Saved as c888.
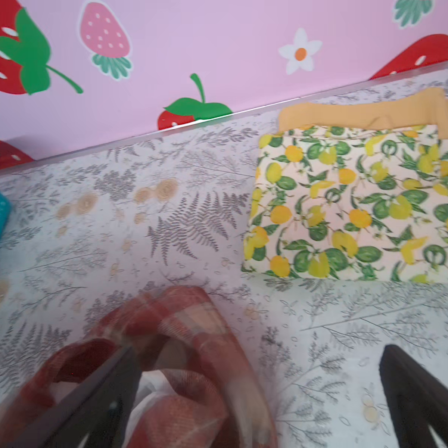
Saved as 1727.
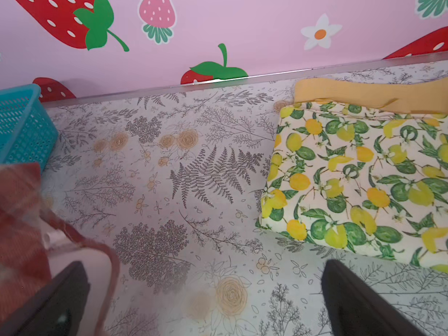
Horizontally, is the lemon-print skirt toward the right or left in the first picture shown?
Right
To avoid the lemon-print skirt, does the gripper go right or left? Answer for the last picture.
Left
